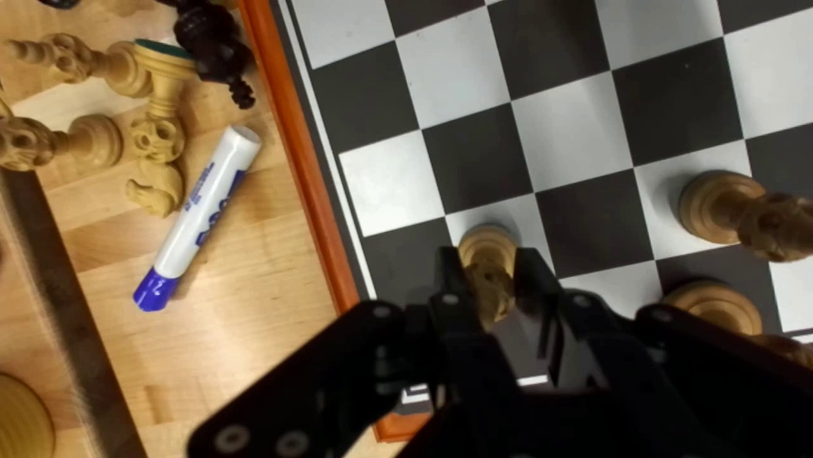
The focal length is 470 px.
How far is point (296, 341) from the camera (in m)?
0.268
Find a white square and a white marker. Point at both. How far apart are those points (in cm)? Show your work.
White square: pixel (665, 236), depth ≈ 19.9 cm
White marker: pixel (203, 203), depth ≈ 24.4 cm
Difference across the image ≈ 21.7 cm
Depth difference = 24.4 - 19.9 = 4.5 cm
Straight-line distance = √(difference across the image² + depth difference²) = √(21.7² + 4.5²) = 22.2 cm
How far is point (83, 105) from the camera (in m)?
0.266
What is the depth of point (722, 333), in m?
0.113
